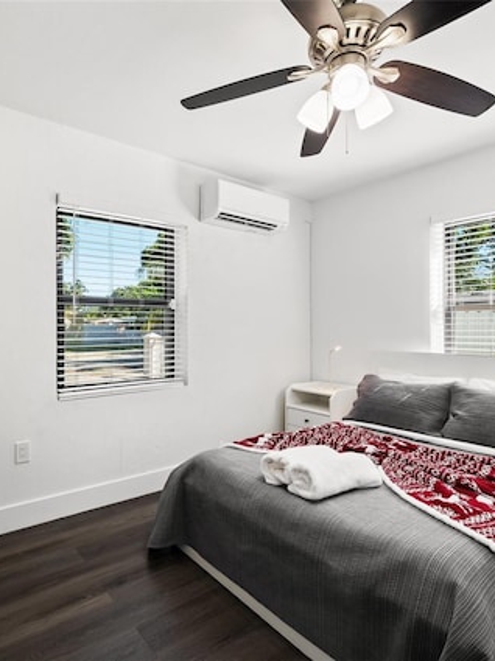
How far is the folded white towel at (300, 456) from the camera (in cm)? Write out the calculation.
Edges: (260, 470), (333, 455)
True span ≈ 33.9 cm
Apparent span = √((333 − 260)² + (470 − 455)²) = 75 px
Focal length ≈ 420 px
Depth = focal length × true span ÷ apparent span = 420 × 33.9 ÷ 75 = 189.8 cm
